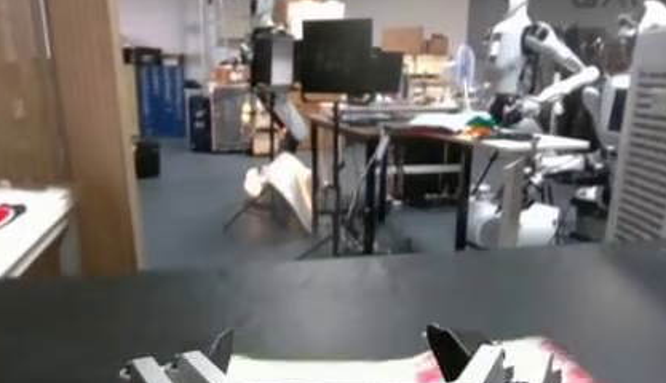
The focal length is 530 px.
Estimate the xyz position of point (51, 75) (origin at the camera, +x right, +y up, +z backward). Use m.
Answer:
(-0.713, 0.293, -1.309)

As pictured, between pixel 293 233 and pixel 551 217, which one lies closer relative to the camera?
pixel 551 217

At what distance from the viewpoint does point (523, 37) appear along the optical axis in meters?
2.854

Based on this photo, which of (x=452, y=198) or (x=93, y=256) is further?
(x=452, y=198)

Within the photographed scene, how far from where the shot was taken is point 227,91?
637.8 cm

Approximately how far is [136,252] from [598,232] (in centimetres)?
293.4

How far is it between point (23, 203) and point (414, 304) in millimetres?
737

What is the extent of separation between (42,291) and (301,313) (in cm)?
29.8

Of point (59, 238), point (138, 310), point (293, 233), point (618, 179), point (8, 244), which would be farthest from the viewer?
point (293, 233)

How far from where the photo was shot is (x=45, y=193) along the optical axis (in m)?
0.998

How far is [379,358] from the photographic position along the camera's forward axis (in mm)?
462

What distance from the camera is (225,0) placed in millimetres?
7365

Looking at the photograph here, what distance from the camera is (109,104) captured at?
1024 mm

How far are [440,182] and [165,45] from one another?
4833mm

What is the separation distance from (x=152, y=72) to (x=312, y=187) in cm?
490.2

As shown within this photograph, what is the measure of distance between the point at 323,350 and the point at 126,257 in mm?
758

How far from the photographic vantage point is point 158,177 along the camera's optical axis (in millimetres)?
5054

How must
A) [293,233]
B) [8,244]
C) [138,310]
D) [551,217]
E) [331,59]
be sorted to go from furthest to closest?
[293,233] > [551,217] > [331,59] > [8,244] > [138,310]

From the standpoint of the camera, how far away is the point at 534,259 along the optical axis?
70.8 centimetres

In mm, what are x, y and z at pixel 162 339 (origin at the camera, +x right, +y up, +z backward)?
(-163, -140, -487)

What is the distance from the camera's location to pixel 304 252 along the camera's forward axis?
118.82 inches

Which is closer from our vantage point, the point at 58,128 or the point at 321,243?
the point at 58,128

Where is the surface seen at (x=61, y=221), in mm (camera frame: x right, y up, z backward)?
(-521, -56, -981)
